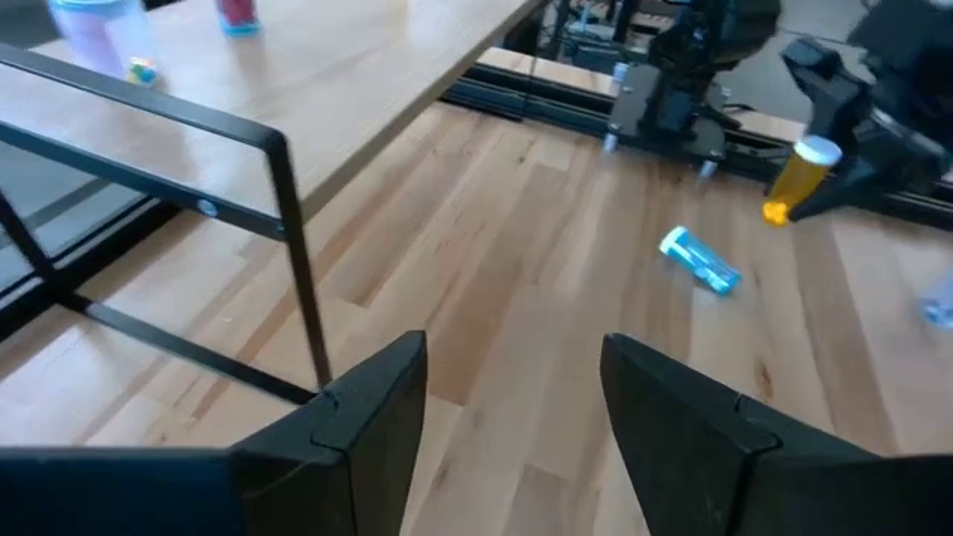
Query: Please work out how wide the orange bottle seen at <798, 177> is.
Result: 23mm
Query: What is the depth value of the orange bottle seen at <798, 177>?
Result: 307mm
